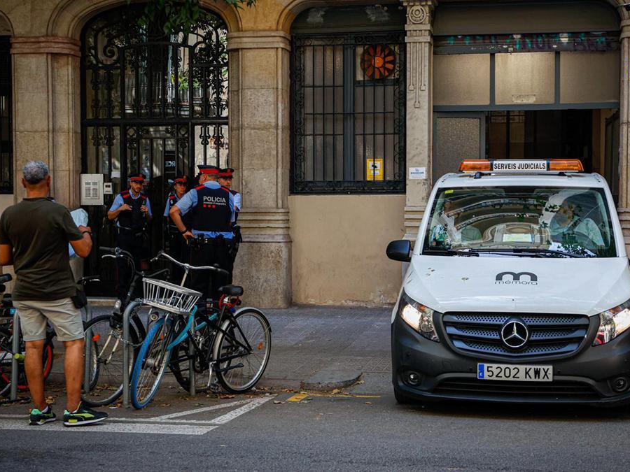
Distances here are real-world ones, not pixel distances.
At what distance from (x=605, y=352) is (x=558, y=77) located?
7.68 m

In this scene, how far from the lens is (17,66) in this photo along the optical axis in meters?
14.8

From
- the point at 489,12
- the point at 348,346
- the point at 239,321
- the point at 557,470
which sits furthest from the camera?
the point at 489,12

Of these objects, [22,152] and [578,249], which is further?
[22,152]

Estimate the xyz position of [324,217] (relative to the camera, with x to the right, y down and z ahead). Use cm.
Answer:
(13, -27, 1438)

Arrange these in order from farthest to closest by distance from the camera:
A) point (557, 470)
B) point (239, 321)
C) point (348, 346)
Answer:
point (348, 346) → point (239, 321) → point (557, 470)

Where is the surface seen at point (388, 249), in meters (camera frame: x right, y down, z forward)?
(0.60, 0.11, 8.29)

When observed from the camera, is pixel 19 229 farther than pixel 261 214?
No

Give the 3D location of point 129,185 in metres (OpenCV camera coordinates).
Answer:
(-2.53, -0.69, 14.02)

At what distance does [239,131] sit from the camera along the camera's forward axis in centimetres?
1443

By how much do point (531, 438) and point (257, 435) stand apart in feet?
5.85

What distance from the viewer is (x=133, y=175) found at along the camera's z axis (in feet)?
45.5

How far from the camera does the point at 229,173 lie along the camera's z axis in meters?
12.3

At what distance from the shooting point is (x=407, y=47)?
1376 cm

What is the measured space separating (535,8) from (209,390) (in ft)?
25.9

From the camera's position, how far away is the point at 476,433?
6.70m

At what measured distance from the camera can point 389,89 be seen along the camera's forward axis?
563 inches

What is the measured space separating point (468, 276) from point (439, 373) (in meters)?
0.78

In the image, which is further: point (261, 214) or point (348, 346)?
point (261, 214)

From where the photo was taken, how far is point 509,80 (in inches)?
552

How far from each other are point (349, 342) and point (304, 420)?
3.88 m

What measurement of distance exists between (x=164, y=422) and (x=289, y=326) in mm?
5255

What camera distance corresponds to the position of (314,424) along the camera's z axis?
7153 mm
